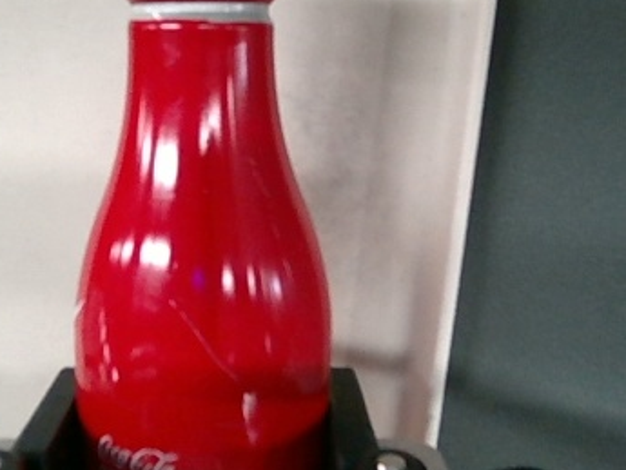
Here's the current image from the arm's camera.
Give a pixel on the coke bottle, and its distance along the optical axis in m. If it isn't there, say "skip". 204,271, 0.113 m
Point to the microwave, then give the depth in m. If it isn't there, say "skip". skip
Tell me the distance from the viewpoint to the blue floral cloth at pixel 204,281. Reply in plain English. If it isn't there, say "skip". skip
